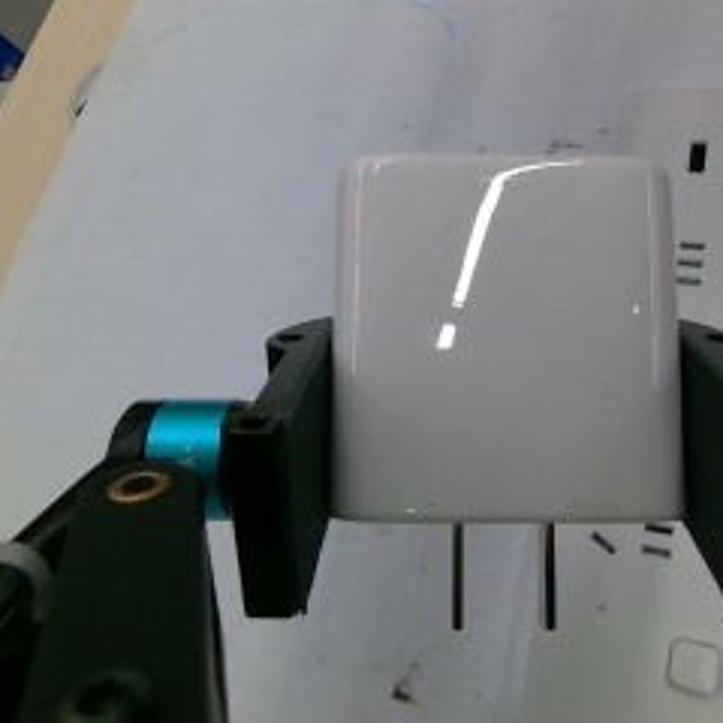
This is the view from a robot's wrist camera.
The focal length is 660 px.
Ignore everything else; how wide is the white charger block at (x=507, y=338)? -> 1.6 inches.
